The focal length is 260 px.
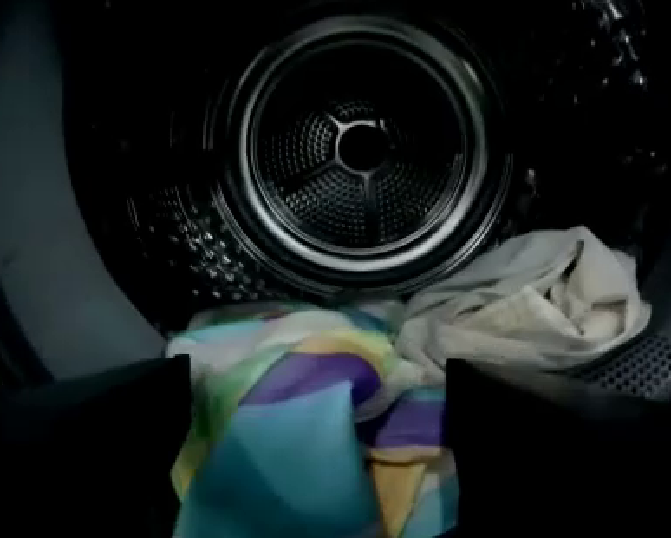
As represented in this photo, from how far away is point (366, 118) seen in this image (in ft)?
1.455

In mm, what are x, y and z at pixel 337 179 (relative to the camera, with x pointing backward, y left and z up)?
(-482, -5, 171)

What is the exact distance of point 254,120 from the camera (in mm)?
425

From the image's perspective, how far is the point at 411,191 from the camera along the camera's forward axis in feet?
1.587

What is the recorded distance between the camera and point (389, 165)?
47.3 cm

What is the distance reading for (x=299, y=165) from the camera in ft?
1.538

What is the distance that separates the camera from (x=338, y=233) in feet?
1.655

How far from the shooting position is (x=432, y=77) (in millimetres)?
399

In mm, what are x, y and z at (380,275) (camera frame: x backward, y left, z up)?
(-505, -87, -12)

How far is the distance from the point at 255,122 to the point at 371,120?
22.2 centimetres

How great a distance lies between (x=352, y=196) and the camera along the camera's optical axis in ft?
1.610

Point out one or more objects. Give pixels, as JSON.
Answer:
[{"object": "crumpled cream cloth", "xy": [533, 297]}, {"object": "multicolour cloth", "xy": [288, 479]}]
